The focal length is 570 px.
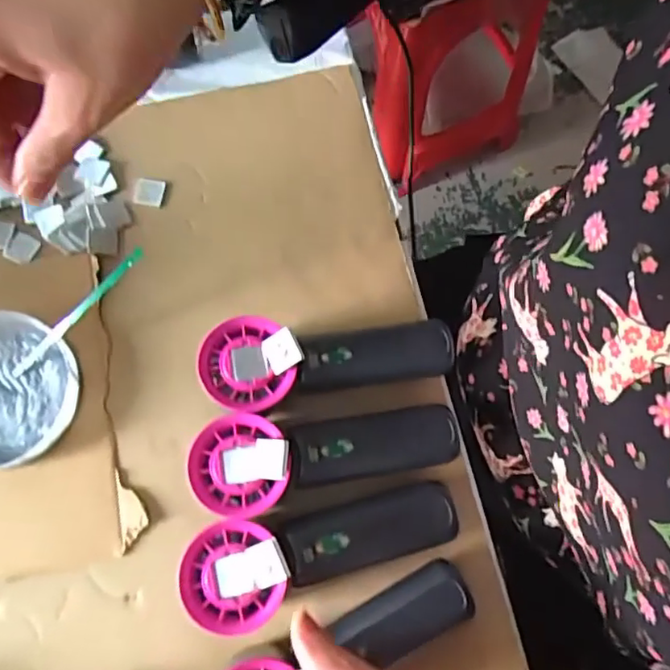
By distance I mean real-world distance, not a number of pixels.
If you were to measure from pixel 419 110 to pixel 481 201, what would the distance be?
0.999 ft

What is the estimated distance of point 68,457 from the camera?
36.8 cm

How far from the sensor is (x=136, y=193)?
42.2 cm

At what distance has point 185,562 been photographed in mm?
308

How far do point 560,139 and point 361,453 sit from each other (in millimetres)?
1136

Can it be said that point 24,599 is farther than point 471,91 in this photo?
No

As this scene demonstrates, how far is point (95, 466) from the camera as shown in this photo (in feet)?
1.207

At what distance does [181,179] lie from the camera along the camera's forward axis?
431 millimetres

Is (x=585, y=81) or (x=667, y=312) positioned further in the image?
(x=585, y=81)

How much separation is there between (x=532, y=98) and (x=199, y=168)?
117.4 cm

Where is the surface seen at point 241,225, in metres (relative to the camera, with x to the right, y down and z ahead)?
(-0.068, -0.081, 0.422)

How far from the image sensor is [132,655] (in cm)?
34.0

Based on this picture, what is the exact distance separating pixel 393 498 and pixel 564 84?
1302mm

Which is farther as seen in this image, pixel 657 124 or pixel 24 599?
pixel 24 599

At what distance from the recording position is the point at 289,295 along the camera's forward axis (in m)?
0.401

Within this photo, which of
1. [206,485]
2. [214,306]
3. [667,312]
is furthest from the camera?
[214,306]

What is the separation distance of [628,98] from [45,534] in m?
0.384

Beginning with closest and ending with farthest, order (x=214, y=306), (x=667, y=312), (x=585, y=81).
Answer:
(x=667, y=312) → (x=214, y=306) → (x=585, y=81)

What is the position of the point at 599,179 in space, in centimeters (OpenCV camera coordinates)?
(9.3, -5.4, 20.1)

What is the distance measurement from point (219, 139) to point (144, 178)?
0.063m

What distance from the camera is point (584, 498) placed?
28.7cm

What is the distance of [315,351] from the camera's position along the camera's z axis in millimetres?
353

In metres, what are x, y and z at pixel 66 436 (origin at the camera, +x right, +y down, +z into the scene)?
(-0.173, 0.065, 0.371)
